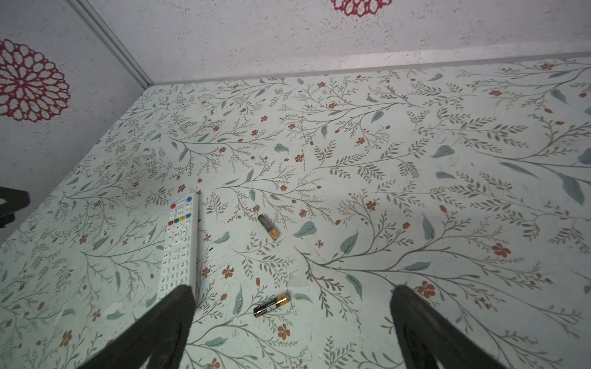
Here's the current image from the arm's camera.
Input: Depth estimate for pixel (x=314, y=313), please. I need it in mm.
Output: 237 mm
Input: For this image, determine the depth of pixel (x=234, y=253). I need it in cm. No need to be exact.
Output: 30 cm
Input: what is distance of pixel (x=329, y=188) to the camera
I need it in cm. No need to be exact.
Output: 32 cm
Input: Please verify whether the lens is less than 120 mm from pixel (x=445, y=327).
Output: Yes
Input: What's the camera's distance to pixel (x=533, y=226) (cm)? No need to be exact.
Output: 23 cm
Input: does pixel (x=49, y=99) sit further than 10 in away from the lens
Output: Yes
